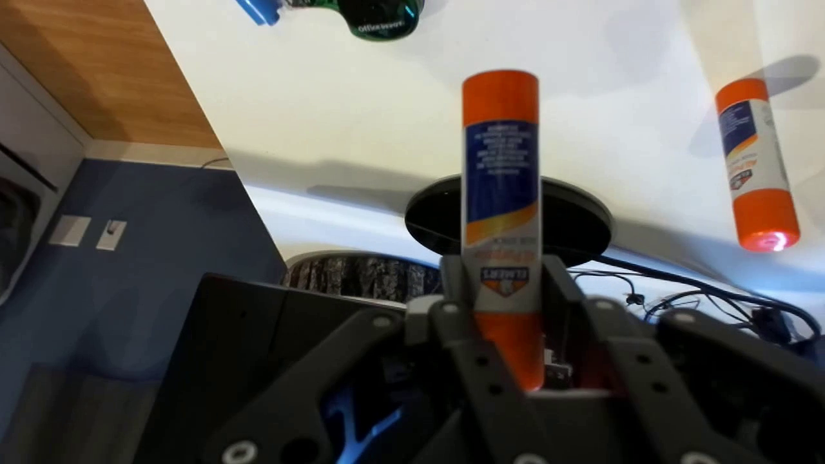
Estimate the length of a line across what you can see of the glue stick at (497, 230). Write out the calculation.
True span: about 2.6 cm
Endpoints: (462, 231), (541, 229)
Span in the image = sqrt((541 - 462)^2 + (231 - 229)^2) = 79 px
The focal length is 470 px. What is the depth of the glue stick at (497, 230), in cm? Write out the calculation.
Depth = focal length * true span / span in the image = 470 * 2.6 / 79 = 15.5 cm
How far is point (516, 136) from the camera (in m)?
0.152
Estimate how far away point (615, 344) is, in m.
0.101
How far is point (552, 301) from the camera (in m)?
0.148
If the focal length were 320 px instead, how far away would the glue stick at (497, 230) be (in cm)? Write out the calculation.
Depth = focal length * true span / span in the image = 320 * 2.6 / 79 = 10.5 cm
